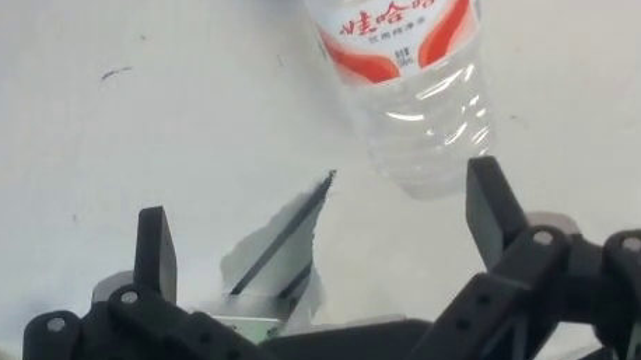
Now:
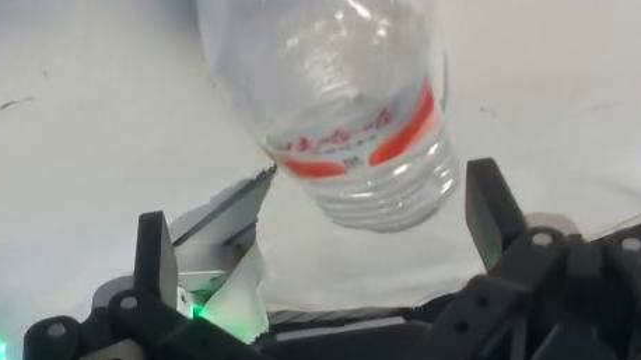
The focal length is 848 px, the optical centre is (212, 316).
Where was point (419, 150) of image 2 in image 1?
[459, 60]
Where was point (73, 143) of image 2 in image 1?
[158, 130]
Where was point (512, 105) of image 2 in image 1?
[540, 114]
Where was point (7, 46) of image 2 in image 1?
[118, 1]
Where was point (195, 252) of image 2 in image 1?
[253, 304]
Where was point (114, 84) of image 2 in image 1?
[198, 55]
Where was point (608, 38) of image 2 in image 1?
[616, 30]
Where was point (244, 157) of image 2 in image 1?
[303, 164]
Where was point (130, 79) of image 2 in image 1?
[212, 49]
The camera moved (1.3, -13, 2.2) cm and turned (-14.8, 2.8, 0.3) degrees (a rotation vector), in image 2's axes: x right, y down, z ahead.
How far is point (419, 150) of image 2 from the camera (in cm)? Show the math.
In image 1: (459, 60)
Lens distortion: small
Corrected for the turn = (459, 60) rotated by (14.8, -2.8, -0.3) degrees = (440, -201)
Shift in y = -201 - 150 = -351 px
Pixels from centre = -201 - 316 = -517 px
Depth = (focal length * move down - pixels from centre * move ahead) / shift = (848 * (-13) - (-517) * 2.2) / (-351) = (-11024 - (-1137.4)) / (-351) = -9886.6 / (-351) = 28.2 cm
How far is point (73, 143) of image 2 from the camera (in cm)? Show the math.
In image 1: (158, 130)
Lens distortion: small
Corrected for the turn = (158, 130) rotated by (14.8, -2.8, -0.3) degrees = (107, -120)
Shift in y = -120 - 143 = -263 px
Pixels from centre = -120 - 316 = -436 px
Depth = (focal length * move down - pixels from centre * move ahead) / shift = (848 * (-13) - (-436) * 2.2) / (-263) = (-11024 - (-959.2)) / (-263) = -10064.8 / (-263) = 38.3 cm
